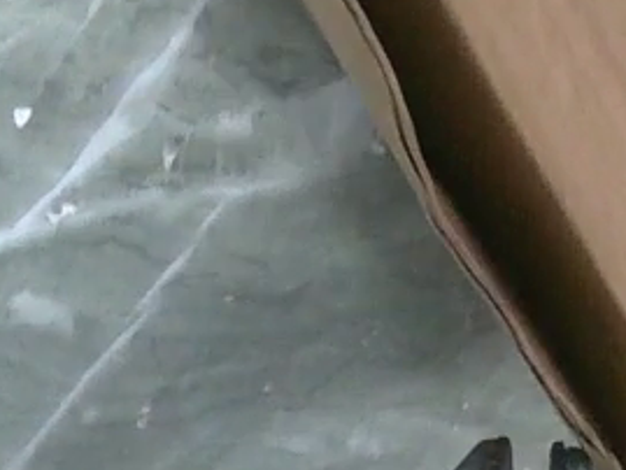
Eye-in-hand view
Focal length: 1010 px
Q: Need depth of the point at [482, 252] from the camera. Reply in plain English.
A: 15.1cm or so.
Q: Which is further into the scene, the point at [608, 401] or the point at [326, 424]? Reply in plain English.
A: Probably the point at [326, 424].
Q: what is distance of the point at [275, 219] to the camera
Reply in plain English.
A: Looks like 17.0cm.
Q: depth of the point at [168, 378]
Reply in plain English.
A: Estimated at 17.3cm.
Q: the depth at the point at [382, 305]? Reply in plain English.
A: Its depth is about 18.0cm.
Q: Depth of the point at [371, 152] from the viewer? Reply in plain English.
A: It's roughly 17.1cm from the lens.
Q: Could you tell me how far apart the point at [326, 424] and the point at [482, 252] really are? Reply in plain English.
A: About 5.1cm.
